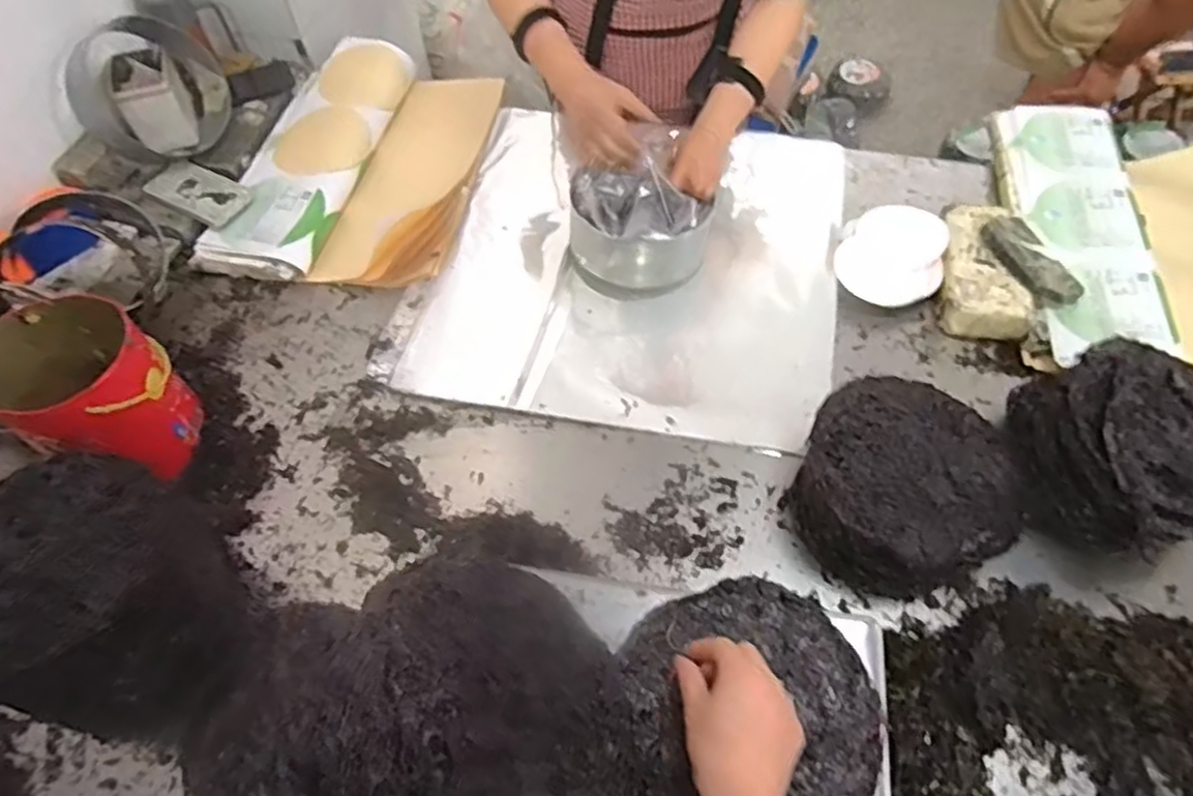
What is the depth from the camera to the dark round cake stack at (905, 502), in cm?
78.7
